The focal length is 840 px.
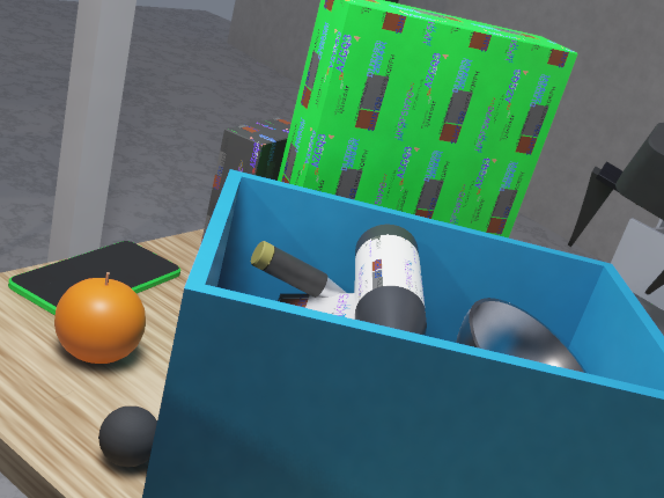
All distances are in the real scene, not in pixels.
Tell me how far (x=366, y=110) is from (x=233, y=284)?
0.546 ft

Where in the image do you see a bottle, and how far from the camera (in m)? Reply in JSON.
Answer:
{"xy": [389, 279], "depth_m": 0.535}

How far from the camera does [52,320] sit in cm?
68.8

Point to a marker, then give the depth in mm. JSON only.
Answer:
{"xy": [293, 271], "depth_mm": 578}

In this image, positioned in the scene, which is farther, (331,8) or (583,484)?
(331,8)

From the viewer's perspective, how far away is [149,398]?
0.62 m

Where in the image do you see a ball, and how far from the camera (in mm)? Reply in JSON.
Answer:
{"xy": [127, 436], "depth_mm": 529}

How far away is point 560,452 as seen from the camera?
471mm

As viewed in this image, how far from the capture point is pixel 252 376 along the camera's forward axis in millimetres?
454

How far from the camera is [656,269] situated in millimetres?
1645

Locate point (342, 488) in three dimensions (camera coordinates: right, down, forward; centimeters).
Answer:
(0.6, 13.9, 48.3)

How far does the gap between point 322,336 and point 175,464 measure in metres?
0.12

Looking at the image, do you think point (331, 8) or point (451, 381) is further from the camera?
point (331, 8)

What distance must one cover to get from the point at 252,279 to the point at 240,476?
194 millimetres

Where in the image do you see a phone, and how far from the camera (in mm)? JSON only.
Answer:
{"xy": [112, 258], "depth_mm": 795}

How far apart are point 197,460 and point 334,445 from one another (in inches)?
3.14

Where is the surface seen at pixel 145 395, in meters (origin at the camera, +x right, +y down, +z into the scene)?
(-0.141, 0.110, 0.627)

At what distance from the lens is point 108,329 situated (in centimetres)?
61.6

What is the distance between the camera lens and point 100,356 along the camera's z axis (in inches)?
24.57

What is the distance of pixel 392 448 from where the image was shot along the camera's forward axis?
1.547 ft
